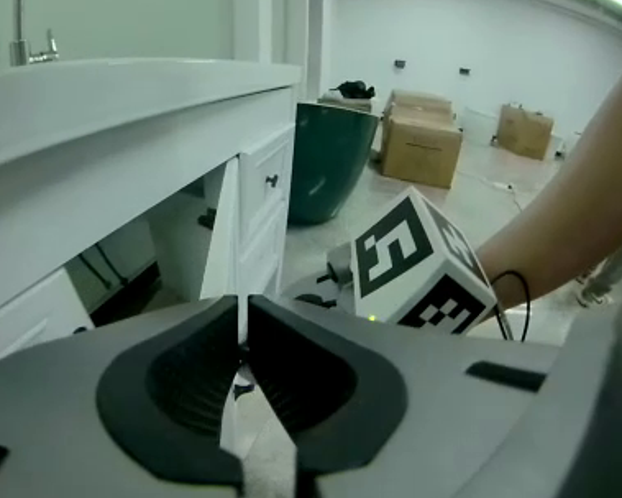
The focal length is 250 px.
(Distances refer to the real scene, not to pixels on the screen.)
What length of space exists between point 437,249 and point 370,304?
0.162ft

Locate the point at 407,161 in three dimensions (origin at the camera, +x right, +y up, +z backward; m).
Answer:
(0.795, 0.650, -1.915)

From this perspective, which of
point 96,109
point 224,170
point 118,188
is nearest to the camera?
point 96,109

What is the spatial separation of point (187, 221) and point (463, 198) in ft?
6.769

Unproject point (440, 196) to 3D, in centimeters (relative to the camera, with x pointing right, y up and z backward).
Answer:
(100.2, 35.4, -186.9)

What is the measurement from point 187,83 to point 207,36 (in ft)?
3.926

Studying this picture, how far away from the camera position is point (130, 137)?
0.153 metres

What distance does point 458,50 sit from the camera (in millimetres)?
3160

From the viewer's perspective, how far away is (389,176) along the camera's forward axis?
202.8 centimetres

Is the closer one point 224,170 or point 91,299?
point 224,170

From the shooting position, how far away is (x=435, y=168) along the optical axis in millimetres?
1897

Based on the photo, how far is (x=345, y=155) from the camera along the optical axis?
3.132ft

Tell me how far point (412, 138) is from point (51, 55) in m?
2.111

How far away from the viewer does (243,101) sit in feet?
1.049

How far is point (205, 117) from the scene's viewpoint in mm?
246

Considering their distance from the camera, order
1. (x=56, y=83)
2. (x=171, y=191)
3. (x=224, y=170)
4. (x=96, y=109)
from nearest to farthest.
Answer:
(x=56, y=83) < (x=96, y=109) < (x=171, y=191) < (x=224, y=170)

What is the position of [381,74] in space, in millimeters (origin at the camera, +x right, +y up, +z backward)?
(1378, 2841, -3636)

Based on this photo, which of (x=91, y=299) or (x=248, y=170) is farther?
(x=91, y=299)

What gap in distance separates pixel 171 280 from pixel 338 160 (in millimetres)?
753

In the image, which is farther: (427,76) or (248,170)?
(427,76)

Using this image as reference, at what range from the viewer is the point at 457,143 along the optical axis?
5.734 ft

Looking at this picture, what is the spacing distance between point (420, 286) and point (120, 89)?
22.0 cm

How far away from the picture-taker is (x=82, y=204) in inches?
5.20
